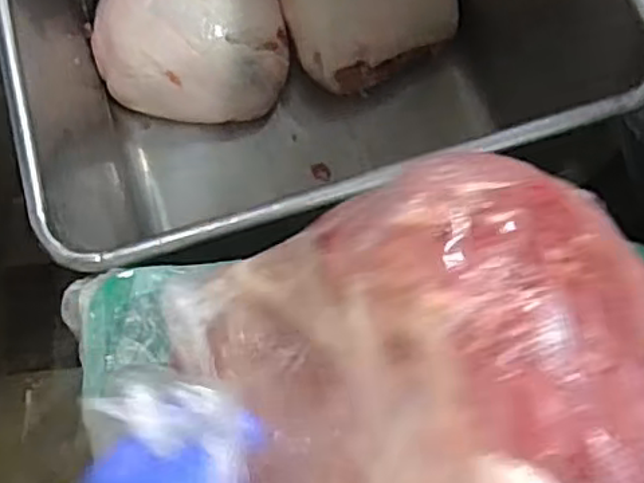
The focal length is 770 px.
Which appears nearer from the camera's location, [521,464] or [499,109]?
[521,464]

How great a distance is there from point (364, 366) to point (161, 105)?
0.90 m

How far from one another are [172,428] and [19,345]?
1.16 m

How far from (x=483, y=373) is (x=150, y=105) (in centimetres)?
96.4

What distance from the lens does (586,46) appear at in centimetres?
103.3

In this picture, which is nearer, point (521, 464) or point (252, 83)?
point (521, 464)

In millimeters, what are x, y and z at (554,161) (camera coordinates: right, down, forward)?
(378, -135, 1299)

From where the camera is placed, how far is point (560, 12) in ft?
3.48

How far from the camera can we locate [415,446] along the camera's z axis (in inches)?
14.87

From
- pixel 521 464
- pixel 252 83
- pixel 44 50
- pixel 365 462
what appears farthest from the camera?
pixel 252 83

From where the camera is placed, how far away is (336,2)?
119.3cm

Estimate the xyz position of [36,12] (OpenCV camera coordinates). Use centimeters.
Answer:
(-37.4, -29.9, 94.8)

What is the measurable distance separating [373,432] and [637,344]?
13.0cm

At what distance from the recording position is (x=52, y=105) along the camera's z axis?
3.267 ft

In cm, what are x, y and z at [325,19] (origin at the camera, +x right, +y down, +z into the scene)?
(0.4, -35.5, 119.7)

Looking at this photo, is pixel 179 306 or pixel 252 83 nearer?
pixel 179 306

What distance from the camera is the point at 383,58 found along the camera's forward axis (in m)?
1.23

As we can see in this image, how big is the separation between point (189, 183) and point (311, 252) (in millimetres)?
851

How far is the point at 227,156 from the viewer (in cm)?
127.4

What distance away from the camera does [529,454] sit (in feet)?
1.13

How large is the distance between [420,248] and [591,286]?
0.261 feet

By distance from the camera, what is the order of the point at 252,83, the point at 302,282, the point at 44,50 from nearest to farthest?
the point at 302,282 → the point at 44,50 → the point at 252,83

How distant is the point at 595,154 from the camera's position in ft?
4.32
